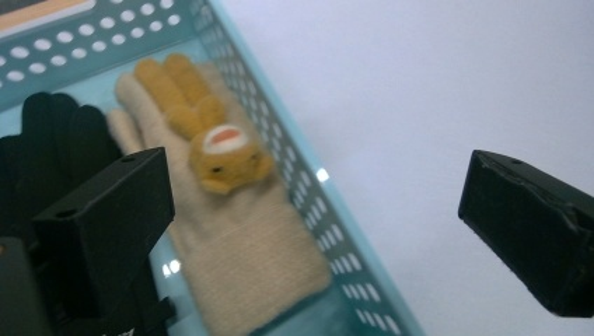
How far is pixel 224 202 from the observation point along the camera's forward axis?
16.9cm

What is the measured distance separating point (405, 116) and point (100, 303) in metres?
0.236

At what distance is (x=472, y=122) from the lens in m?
0.250

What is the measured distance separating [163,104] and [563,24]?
1.216 feet

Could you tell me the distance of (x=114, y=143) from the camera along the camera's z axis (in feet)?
0.664

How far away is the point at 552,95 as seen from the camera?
0.264 m

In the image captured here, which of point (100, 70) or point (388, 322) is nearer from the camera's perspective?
point (388, 322)

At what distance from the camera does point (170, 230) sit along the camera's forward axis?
0.180 metres

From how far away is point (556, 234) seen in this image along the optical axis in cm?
6.3

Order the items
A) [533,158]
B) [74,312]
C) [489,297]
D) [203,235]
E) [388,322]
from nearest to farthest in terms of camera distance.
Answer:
1. [74,312]
2. [388,322]
3. [203,235]
4. [489,297]
5. [533,158]

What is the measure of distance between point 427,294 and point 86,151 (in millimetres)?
240

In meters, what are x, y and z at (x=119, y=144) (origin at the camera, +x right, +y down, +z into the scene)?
(-0.115, -0.015, 0.196)

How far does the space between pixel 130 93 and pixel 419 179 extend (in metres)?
0.216

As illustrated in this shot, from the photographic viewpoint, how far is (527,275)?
72 millimetres

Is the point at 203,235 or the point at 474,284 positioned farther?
the point at 474,284

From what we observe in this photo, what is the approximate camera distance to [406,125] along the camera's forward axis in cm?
24.5

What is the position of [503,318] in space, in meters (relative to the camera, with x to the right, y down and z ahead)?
(0.135, 0.099, 0.198)

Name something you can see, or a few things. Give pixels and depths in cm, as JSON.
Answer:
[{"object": "black glove", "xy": [49, 140], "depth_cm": 19.1}, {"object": "teal perforated plastic basket", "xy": [350, 268], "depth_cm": 15.3}]
